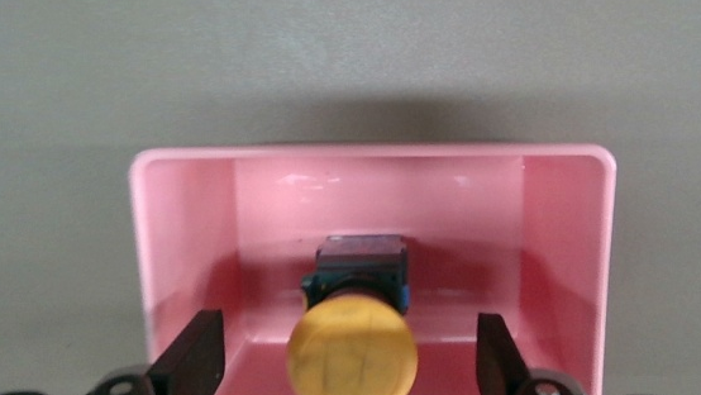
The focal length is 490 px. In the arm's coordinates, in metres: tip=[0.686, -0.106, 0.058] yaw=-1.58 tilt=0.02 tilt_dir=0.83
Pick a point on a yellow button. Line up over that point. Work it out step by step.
Yellow button: pixel (354, 360)
Spot straight below the gripper: (354, 330)
Gap right in the picture ≈ 0.002 m
Gap up in the picture ≈ 0.003 m
Picture right, in the arm's axes = (cos(yaw), sin(yaw)) = (cos(-1.58), sin(-1.58)) = (-0.009, -1.000)
Picture up, in the arm's axes = (-sin(yaw), cos(yaw)) = (1.000, -0.009)
Move = gap right × picture right + gap up × picture up = 0.002 × (-0.009, -1.000) + 0.003 × (1.000, -0.009) = (0.003, -0.002) m
Target = tip + move = (0.686, -0.106) + (0.003, -0.002) = (0.689, -0.108) m
Distance to move = √(0.003² + (-0.002)²) = 0.004 m
Lined up before moving (within 0.02 m)? 0.004 < 0.02, so yes
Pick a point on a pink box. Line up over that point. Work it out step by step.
Pink box: pixel (182, 228)
Spot straight below the gripper: (354, 330)
Gap right in the picture ≈ -0.058 m
Gap up in the picture ≈ 0.034 m
Picture right, in the arm's axes = (cos(yaw), sin(yaw)) = (cos(-1.58), sin(-1.58)) = (-0.009, -1.000)
Picture up, in the arm's axes = (-sin(yaw), cos(yaw)) = (1.000, -0.009)
Move = gap right × picture right + gap up × picture up = -0.058 × (-0.009, -1.000) + 0.034 × (1.000, -0.009) = (0.035, 0.058) m
Target = tip + move = (0.686, -0.106) + (0.035, 0.058) = (0.721, -0.048) m
Distance to move = √(0.035² + 0.058²) = 0.068 m
Lined up before moving (within 0.02 m)? 0.068 ≥ 0.02, so no
